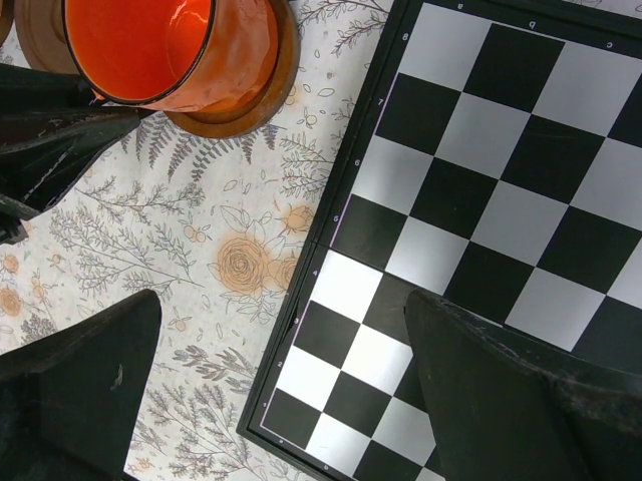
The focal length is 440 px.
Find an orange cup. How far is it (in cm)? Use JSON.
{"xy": [176, 55], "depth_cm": 26.8}
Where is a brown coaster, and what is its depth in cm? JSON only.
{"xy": [229, 124], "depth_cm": 28.5}
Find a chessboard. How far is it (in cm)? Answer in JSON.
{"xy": [516, 195], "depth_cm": 22.6}
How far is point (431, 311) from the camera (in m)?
0.12
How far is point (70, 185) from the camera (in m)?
0.25
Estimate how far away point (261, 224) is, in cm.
30.3
